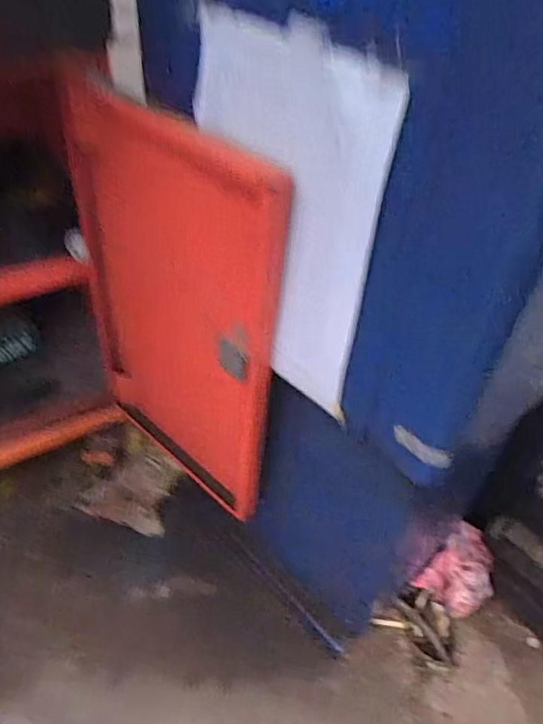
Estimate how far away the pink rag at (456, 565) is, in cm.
89.4
